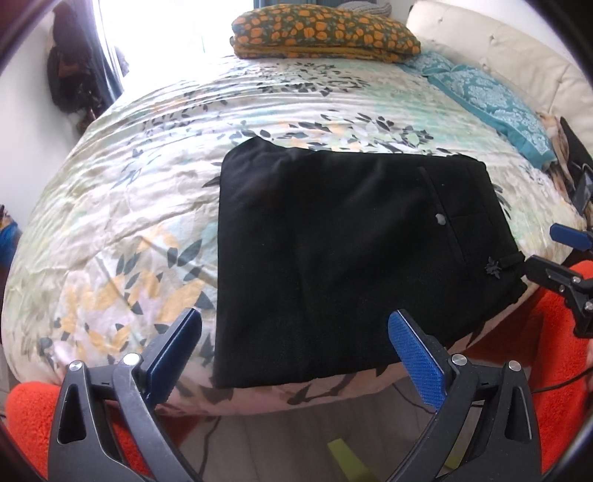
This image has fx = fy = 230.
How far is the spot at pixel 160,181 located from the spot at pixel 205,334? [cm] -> 23.2 cm
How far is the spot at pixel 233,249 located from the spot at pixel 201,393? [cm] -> 11.9 cm
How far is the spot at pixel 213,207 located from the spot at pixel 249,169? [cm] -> 5.9 cm
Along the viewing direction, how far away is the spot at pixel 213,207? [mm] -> 239 mm
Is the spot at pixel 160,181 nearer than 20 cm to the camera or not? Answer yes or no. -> no
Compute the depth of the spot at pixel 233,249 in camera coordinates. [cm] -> 17.4 cm
